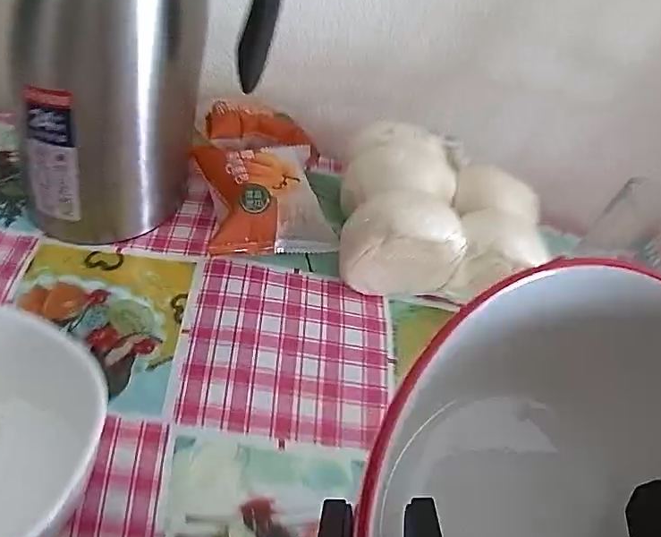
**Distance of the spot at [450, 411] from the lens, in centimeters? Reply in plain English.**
The spot at [450, 411] has a depth from the camera of 14.2 centimeters.

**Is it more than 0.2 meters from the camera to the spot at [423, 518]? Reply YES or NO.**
NO

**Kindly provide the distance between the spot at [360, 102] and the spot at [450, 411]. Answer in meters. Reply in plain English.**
From the spot at [360, 102] to the spot at [450, 411] it is 0.378 meters.

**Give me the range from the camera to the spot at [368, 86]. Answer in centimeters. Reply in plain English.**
Measured from the camera, the spot at [368, 86] is 46.1 centimeters away.

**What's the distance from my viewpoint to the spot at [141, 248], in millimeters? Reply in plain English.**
The spot at [141, 248] is at a depth of 361 millimeters.

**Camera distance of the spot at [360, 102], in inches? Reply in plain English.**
In this image, the depth of the spot at [360, 102] is roughly 18.6 inches.

